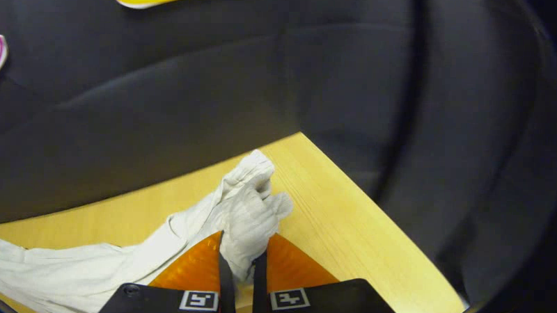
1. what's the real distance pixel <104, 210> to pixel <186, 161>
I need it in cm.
20.5 centimetres
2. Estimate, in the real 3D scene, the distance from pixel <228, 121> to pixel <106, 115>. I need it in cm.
15.6 centimetres
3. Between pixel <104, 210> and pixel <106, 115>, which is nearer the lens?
pixel <106, 115>
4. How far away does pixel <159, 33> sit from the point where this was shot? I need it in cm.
15.8 centimetres
